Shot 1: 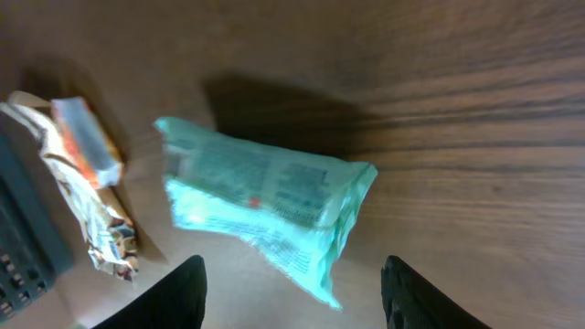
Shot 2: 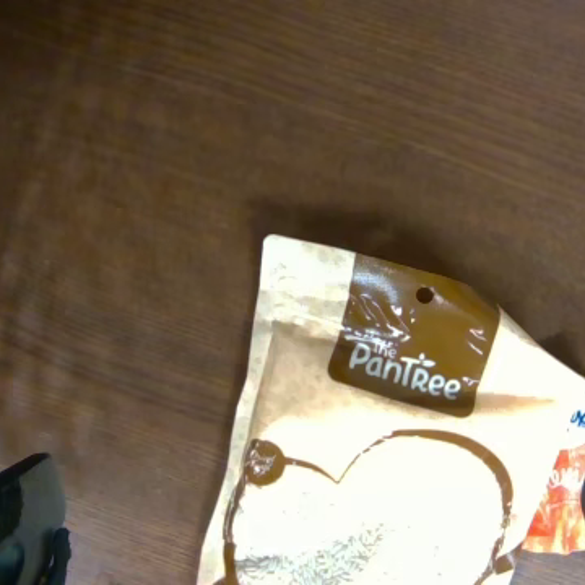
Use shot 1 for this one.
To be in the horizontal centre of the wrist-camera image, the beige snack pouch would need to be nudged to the right.
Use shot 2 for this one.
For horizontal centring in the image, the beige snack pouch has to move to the left.
